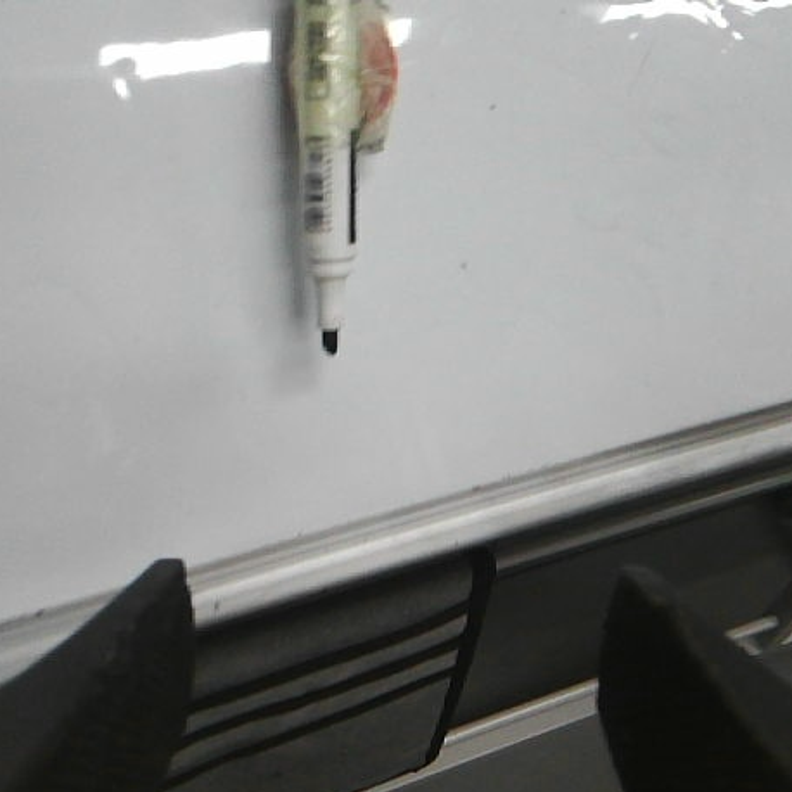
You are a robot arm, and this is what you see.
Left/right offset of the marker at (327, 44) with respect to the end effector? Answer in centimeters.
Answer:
1.6 centimeters left
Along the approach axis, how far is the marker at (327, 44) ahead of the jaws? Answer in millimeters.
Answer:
125 millimeters
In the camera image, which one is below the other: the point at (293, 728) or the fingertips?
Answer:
the point at (293, 728)
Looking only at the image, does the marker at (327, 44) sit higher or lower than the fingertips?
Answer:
higher
